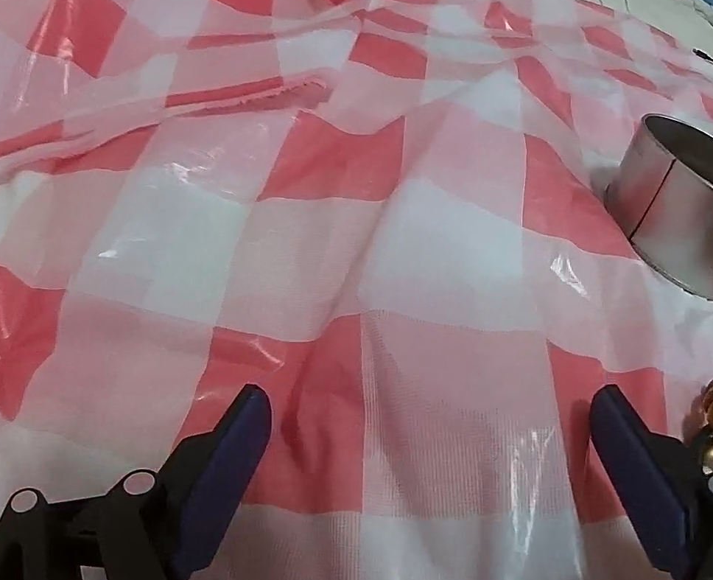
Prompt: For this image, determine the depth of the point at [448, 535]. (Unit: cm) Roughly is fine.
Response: 9 cm

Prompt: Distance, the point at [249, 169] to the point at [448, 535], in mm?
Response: 147 mm

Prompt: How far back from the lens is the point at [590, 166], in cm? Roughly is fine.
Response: 22 cm

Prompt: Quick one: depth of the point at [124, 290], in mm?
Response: 140 mm

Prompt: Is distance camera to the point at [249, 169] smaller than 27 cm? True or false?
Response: True

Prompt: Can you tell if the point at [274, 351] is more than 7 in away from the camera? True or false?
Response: False

